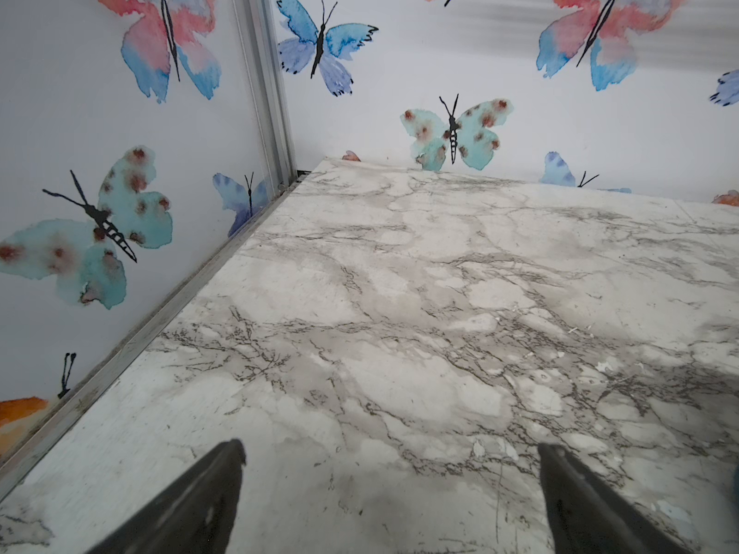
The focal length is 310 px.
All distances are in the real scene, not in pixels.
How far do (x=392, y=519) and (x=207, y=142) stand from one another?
413 mm

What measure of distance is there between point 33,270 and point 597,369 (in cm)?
43.6

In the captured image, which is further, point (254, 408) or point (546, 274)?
point (546, 274)

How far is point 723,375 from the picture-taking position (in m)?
0.214

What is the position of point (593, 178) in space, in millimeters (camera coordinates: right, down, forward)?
(329, -134, 437)

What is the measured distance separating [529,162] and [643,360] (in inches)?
12.16

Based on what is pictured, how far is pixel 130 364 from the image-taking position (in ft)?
0.775

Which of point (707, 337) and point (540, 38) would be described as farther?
point (540, 38)

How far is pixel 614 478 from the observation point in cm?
17.0

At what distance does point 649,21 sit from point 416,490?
50.4 cm

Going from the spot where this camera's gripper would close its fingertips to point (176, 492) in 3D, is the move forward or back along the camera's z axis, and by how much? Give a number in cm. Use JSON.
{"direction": "back", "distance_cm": 2.0}

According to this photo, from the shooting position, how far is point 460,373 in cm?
22.3

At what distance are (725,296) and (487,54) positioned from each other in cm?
35.4

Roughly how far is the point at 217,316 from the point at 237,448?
192 millimetres

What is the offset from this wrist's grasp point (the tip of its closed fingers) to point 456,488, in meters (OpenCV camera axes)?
(0.043, 0.060, 0.077)

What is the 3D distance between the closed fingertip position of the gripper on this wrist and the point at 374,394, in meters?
0.122

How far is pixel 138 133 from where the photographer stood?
1.039 ft

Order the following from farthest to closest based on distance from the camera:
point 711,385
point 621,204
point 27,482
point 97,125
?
1. point 621,204
2. point 97,125
3. point 711,385
4. point 27,482

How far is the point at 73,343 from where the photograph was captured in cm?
28.3

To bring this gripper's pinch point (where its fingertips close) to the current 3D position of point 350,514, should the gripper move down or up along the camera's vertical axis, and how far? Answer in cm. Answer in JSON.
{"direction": "down", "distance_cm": 6.7}

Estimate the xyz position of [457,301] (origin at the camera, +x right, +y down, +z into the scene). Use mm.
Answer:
(80, 21, 275)

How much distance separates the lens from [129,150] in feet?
1.017

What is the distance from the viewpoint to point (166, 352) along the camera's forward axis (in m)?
0.243

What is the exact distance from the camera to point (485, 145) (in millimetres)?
445

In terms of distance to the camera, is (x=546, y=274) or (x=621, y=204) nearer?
(x=546, y=274)

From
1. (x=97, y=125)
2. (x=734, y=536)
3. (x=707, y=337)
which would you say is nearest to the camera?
(x=734, y=536)

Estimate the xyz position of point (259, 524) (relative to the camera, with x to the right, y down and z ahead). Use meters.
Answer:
(-0.057, 0.121, 0.164)
